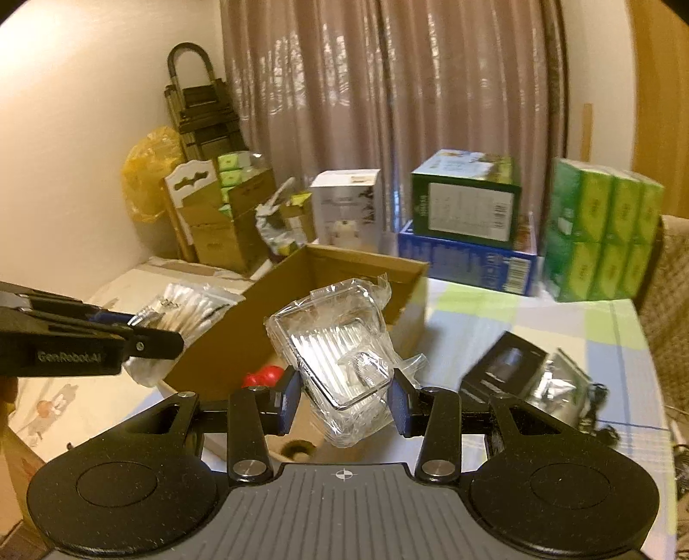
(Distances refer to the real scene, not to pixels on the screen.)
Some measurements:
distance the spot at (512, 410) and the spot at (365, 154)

1.72m.

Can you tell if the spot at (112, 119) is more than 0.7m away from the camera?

Yes.

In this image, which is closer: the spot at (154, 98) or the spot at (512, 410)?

The spot at (512, 410).

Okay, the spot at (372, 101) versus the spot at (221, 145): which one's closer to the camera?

The spot at (372, 101).

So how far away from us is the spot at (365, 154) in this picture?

1.60m.

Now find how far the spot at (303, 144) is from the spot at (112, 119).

1.09m.

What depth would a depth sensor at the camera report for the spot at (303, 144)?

1.67m.

